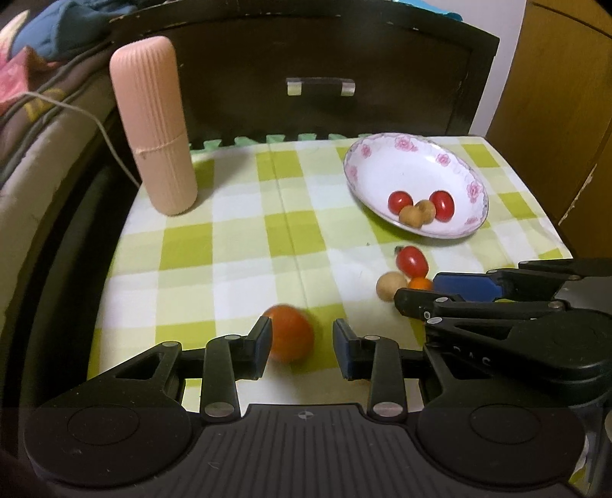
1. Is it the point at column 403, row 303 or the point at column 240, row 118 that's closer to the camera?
The point at column 403, row 303
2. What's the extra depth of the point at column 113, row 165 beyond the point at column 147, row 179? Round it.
6 cm
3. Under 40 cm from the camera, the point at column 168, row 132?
Yes
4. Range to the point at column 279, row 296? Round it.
25 cm
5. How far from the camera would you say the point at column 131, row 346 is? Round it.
21 cm
